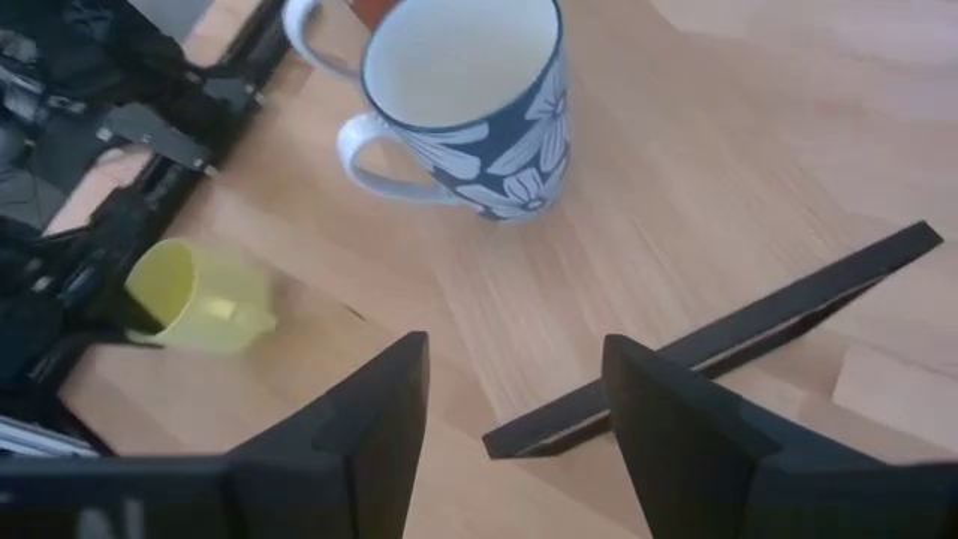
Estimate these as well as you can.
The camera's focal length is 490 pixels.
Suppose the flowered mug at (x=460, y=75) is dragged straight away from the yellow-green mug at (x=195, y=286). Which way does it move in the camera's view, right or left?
right

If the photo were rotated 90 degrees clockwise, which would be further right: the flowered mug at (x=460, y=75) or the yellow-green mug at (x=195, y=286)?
the flowered mug

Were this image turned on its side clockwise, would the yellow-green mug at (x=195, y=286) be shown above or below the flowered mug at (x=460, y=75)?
above

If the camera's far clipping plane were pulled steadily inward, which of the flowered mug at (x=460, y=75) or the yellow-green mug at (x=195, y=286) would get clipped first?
the yellow-green mug

